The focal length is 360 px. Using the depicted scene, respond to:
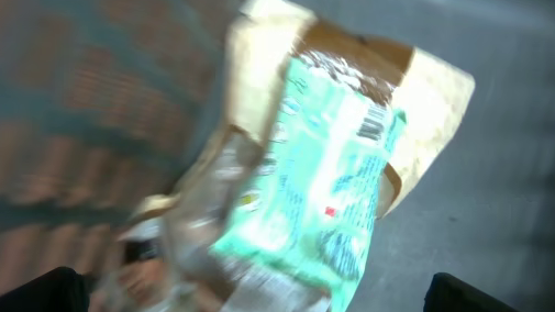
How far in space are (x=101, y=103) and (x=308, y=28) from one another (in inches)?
5.86

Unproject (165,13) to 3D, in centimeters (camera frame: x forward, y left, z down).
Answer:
(15.5, 5.0, -6.3)

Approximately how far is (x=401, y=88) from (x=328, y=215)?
9.8 centimetres

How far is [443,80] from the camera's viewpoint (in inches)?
9.28

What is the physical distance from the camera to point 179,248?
19.3cm

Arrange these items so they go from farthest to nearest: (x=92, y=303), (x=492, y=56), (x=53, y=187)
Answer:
(x=492, y=56) → (x=92, y=303) → (x=53, y=187)

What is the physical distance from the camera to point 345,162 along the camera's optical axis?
194 millimetres

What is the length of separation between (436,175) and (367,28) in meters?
0.108

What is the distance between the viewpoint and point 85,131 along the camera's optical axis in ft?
0.429

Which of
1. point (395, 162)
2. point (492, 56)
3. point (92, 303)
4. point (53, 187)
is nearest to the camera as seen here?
point (53, 187)

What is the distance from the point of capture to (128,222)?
0.606 feet

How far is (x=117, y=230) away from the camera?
6.94 inches

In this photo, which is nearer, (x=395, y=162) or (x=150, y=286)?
(x=150, y=286)

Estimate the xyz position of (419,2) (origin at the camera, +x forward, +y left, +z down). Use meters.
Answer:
(0.249, -0.095, -0.103)

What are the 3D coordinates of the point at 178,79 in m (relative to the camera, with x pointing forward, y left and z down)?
(0.184, 0.052, -0.040)

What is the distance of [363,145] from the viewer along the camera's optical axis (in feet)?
0.656

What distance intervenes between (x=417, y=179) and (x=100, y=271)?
0.189 m

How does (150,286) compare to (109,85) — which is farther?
(150,286)

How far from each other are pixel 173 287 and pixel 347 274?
0.096 m

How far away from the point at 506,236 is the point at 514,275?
0.88 inches

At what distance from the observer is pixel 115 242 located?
178 millimetres

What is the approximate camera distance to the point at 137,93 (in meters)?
0.155

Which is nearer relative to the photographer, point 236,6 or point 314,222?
point 314,222
